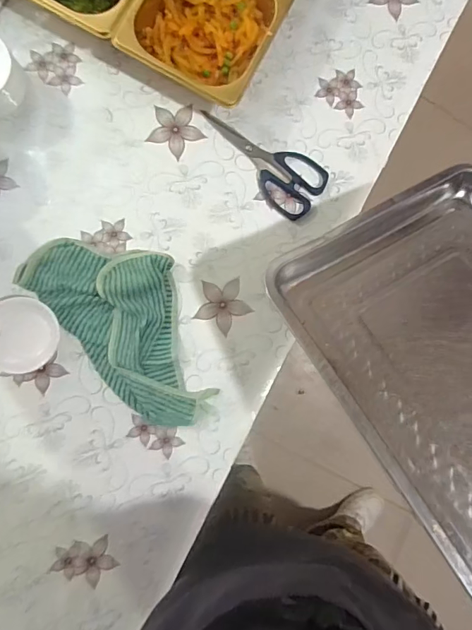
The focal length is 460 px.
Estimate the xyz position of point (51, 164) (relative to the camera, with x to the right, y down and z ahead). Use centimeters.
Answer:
(-23.0, -19.1, 58.5)

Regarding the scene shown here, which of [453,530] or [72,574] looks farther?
[72,574]

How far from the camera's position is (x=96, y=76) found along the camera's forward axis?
0.590 m

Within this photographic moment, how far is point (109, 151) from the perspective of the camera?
58.7 centimetres

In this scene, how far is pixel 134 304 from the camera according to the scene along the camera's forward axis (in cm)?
56.7

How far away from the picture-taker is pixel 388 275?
51.7 cm

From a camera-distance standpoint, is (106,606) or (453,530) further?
(106,606)

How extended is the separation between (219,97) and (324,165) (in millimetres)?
165

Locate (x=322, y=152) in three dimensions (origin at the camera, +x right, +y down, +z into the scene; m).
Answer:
(0.117, -0.220, 0.605)

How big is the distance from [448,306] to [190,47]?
0.463m

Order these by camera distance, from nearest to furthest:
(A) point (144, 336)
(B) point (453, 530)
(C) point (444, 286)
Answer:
(B) point (453, 530) < (C) point (444, 286) < (A) point (144, 336)

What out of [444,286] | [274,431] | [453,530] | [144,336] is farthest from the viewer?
[274,431]

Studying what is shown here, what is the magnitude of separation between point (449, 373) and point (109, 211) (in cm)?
43.9

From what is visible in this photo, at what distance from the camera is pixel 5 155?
57.4 centimetres

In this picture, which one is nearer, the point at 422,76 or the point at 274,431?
the point at 422,76

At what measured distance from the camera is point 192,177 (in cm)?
59.4

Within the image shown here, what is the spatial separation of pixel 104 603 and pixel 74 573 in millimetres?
49

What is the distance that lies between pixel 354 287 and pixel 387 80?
0.329 meters

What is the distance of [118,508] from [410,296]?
0.420m

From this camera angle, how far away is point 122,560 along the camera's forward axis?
57.6 centimetres

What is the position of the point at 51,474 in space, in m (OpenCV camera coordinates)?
(-0.213, 0.183, 0.571)

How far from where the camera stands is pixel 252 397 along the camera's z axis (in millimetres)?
590

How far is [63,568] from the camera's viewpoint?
0.572 meters
